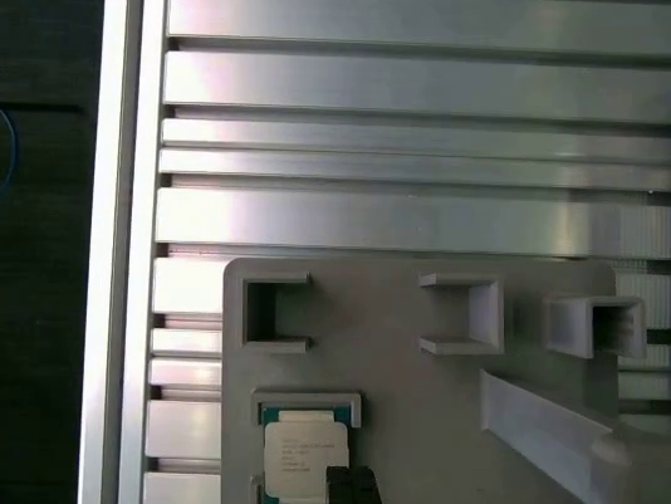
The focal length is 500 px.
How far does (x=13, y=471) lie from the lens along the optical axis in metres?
1.091

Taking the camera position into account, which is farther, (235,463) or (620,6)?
(620,6)

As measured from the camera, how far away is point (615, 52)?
0.291 m

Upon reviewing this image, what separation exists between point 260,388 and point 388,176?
0.138m

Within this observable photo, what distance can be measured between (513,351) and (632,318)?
6.1 cm

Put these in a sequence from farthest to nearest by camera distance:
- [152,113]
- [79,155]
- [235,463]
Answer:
1. [79,155]
2. [152,113]
3. [235,463]

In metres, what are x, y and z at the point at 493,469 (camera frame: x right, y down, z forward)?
(0.086, 0.118, 0.265)

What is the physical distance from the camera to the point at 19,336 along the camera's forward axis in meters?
1.119

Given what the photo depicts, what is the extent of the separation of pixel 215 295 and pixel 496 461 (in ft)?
0.590

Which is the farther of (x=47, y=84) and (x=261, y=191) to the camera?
(x=47, y=84)

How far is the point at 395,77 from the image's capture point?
289 mm

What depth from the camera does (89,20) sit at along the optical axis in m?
1.179

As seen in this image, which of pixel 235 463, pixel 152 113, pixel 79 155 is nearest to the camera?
pixel 235 463

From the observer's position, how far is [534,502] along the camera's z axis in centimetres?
26.4

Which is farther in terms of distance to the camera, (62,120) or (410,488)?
(62,120)

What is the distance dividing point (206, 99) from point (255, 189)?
0.058m

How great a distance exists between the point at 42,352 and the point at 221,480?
3.462ft

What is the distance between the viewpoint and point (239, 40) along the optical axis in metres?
0.293

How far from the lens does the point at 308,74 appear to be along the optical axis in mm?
289

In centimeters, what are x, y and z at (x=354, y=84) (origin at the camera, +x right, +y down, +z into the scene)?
(1.1, -9.6, 28.9)

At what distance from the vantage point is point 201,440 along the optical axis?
270 mm

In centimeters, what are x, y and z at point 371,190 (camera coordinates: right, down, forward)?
(2.0, -3.5, 28.5)

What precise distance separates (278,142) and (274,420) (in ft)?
0.501
